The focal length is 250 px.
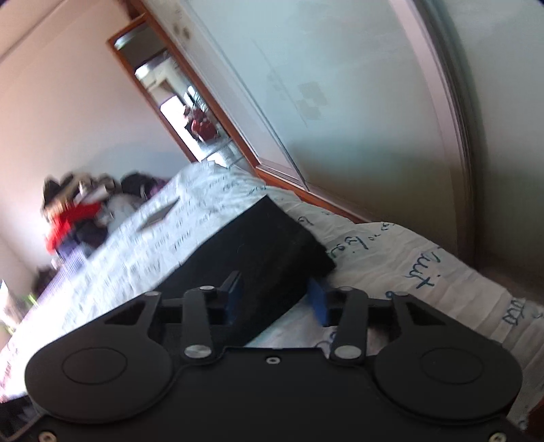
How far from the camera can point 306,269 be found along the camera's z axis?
0.159 m

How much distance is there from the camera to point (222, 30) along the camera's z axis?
608mm

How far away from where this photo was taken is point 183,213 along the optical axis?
0.398 meters

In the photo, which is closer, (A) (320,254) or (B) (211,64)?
(A) (320,254)

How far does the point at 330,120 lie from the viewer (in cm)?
54.3

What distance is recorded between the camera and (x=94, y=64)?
5.858 ft

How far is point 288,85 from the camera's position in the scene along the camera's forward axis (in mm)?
582

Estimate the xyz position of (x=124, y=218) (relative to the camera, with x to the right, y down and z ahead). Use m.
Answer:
(-1.327, -0.017, 1.967)

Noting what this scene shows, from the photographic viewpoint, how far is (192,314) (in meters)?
0.075

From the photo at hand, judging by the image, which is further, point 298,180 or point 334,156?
point 298,180

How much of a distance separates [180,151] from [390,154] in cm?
248.3

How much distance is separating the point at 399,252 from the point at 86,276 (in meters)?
0.781

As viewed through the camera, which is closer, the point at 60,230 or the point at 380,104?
the point at 380,104

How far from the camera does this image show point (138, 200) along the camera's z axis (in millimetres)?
2140

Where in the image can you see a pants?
[269,245]

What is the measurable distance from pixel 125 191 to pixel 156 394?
264.2 centimetres

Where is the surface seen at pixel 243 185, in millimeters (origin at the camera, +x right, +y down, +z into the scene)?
(-42, -48, 347)

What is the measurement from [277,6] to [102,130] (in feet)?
8.335
